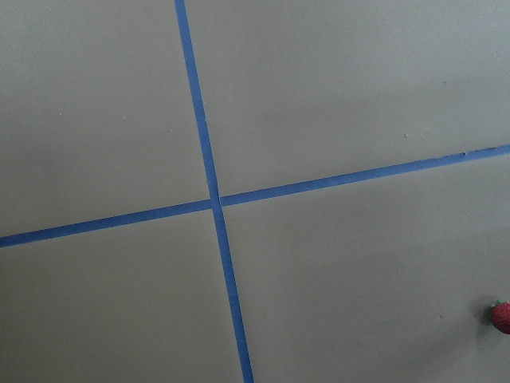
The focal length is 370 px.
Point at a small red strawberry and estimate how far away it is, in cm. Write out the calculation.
Location: (500, 314)
Edge pixels: (500, 301), (500, 331)
Size in pixels = 331 − 301 = 30 px
Physical size ≈ 3.0 cm
Depth = focal length × physical size ÷ size in pixels = 370 × 3.0 ÷ 30 = 37.0 cm
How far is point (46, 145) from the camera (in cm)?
36.1
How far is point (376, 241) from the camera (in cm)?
38.0
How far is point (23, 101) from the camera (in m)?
0.36
